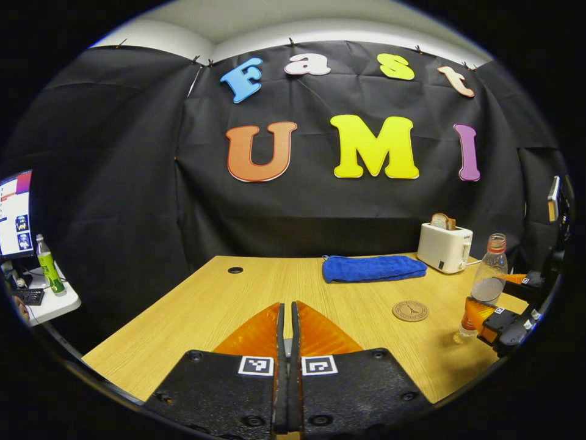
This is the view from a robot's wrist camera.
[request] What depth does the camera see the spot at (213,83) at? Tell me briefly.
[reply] Relative to the camera, the spot at (213,83) sits at a depth of 30.2 inches.
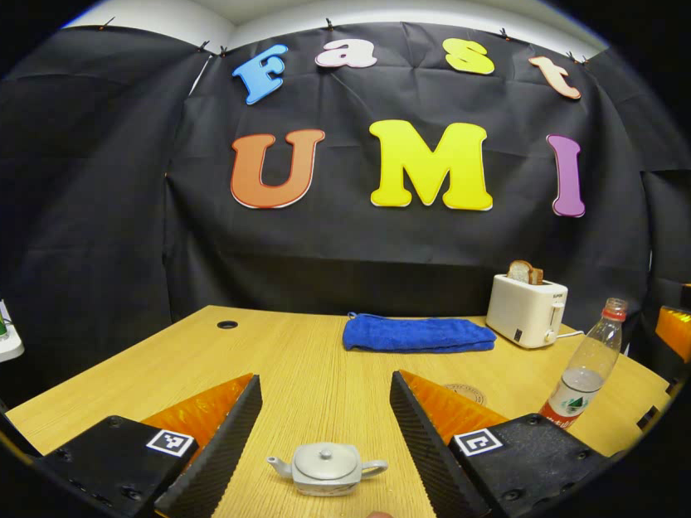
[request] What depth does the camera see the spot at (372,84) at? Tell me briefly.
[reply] Relative to the camera, the spot at (372,84) sits at a depth of 26.9 inches.
